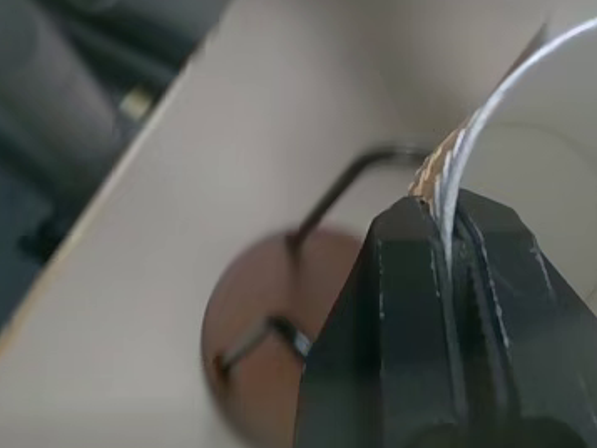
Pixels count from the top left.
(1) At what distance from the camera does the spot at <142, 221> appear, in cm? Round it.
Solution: 31 centimeters.
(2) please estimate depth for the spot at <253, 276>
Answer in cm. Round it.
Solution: 31 centimeters.
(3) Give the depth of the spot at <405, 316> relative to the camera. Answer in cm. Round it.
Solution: 7 centimeters.
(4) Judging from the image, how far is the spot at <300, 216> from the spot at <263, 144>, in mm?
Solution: 41 millimeters.
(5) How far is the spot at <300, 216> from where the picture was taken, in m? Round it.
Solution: 0.33 meters.
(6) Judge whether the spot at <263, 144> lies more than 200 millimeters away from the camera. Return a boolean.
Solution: True
